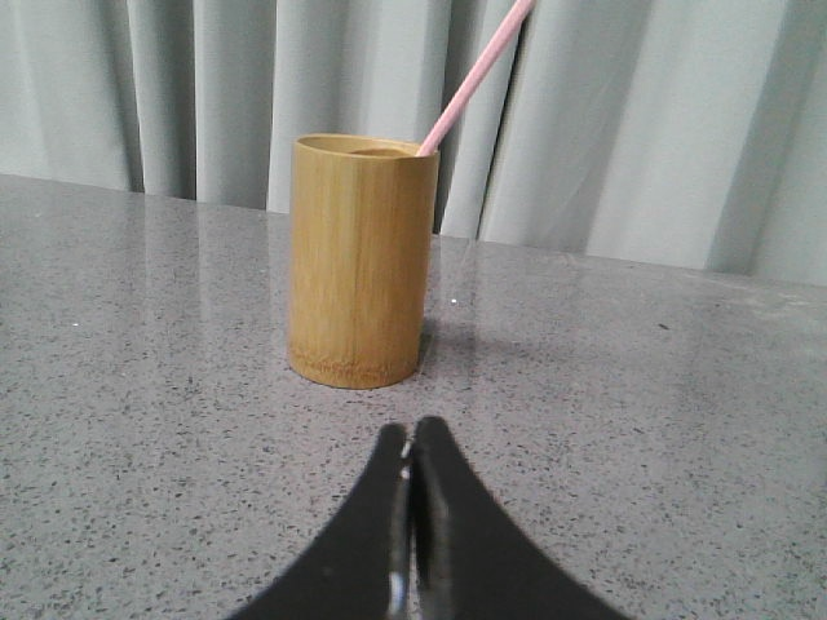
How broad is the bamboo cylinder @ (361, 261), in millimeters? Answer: 73 mm
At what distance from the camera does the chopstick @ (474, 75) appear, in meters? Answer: 0.318 m
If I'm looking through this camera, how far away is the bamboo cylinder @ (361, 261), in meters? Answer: 0.324 m
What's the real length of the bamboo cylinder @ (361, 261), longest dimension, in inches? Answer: 5.8 in
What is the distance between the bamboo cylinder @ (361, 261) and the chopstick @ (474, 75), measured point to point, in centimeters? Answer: 10.9 cm
